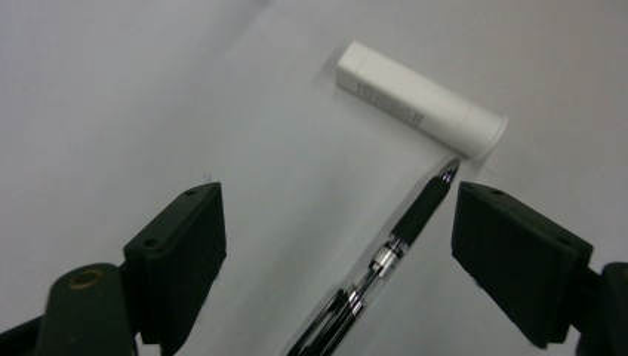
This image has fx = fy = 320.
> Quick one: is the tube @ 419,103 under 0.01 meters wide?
No
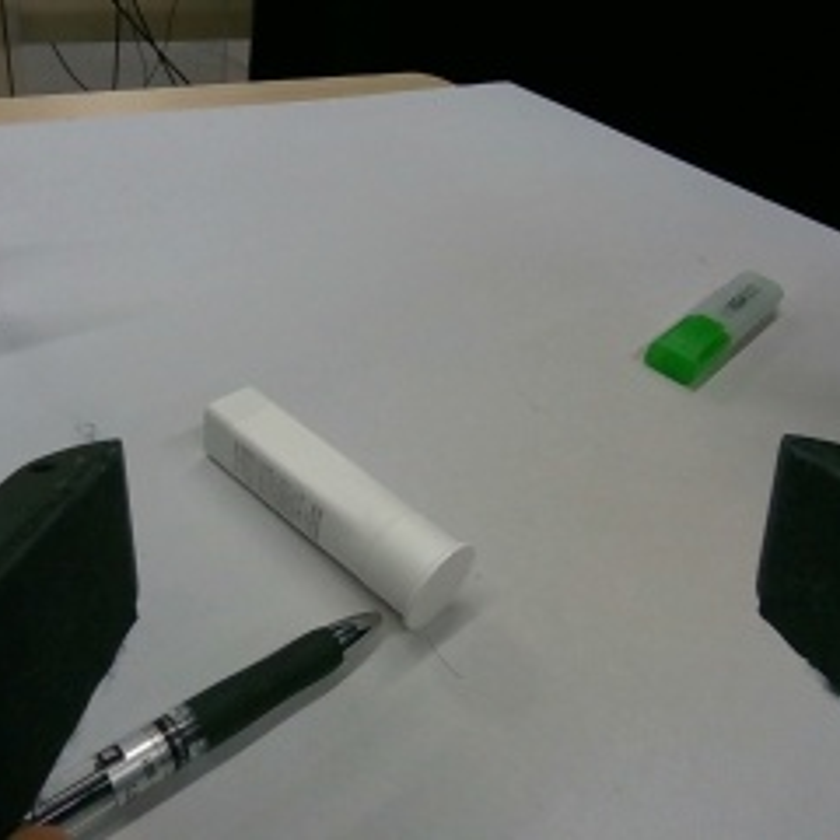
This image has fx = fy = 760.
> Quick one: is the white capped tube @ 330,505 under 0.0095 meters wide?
No
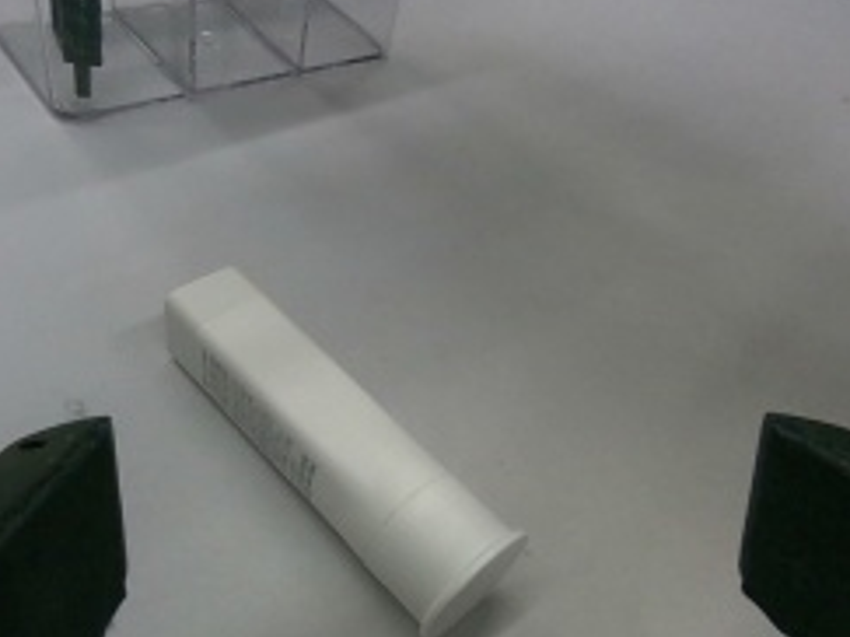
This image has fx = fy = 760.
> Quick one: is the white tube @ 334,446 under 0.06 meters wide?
Yes
